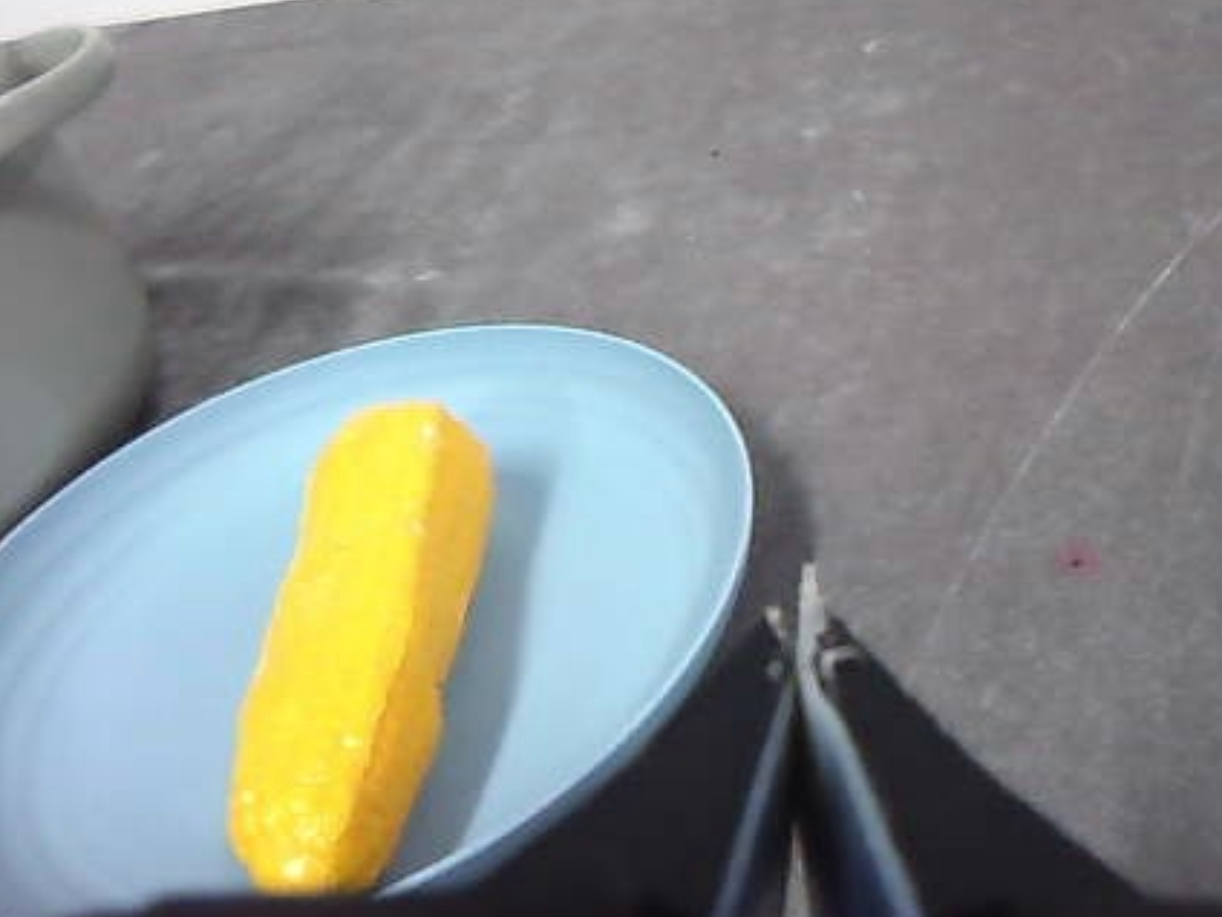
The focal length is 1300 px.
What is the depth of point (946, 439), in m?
0.337
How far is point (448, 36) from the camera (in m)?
0.677
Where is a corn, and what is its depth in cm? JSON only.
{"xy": [347, 699], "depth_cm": 25.0}
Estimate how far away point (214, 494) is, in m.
0.359
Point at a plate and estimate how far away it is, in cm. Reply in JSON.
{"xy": [59, 728], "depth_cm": 30.0}
